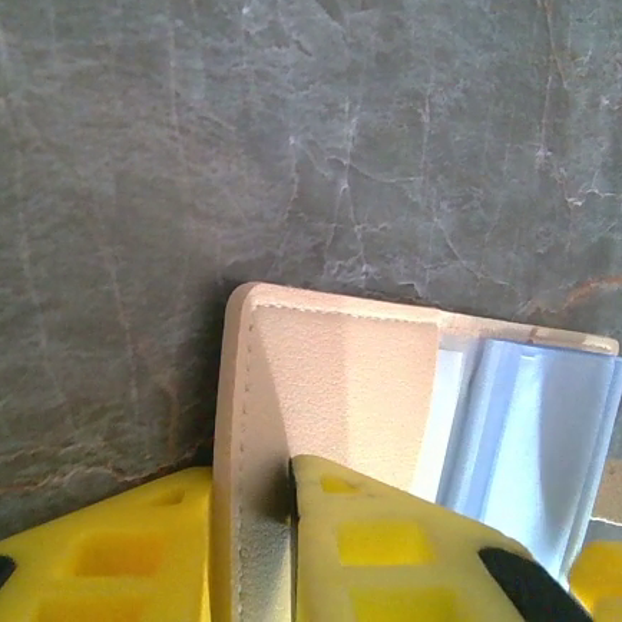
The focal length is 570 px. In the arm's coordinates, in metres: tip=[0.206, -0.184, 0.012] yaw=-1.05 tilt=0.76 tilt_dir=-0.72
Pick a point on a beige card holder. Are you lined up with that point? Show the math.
Beige card holder: at (326, 374)
Where the gripper would land if it went straight down: (261, 488)
Gap right in the picture: about 0.013 m
Gap up in the picture: about 0.017 m
Picture right, in the arm's axes = (cos(yaw), sin(yaw)) = (cos(-1.05), sin(-1.05)) = (0.498, -0.867)
Picture up, in the arm's axes = (-sin(yaw), cos(yaw)) = (0.867, 0.498)
Move = gap right * picture right + gap up * picture up = 0.013 * (0.498, -0.867) + 0.017 * (0.867, 0.498) = (0.021, -0.003) m
Target = tip + move = (0.206, -0.184) + (0.021, -0.003) = (0.227, -0.187) m
Distance to move = sqrt(0.021^2 + (-0.003)^2) = 0.021 m
Lined up (within 0.02 m)? 0.021 >= 0.02, so no
